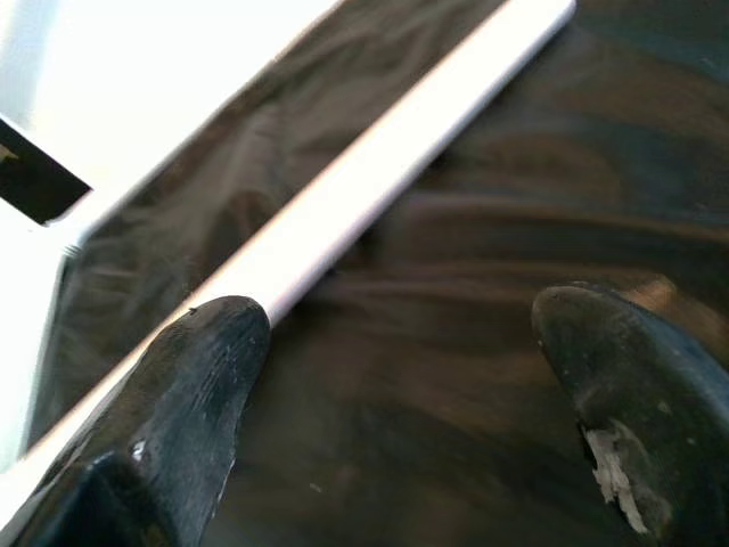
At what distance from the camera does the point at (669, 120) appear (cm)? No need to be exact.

16 cm.

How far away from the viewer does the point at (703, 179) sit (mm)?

134 mm.

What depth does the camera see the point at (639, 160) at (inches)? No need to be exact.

6 in.

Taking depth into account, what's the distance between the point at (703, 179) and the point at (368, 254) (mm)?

121 mm.

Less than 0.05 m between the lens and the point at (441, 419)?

No.

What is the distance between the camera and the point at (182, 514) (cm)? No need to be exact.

6 cm.

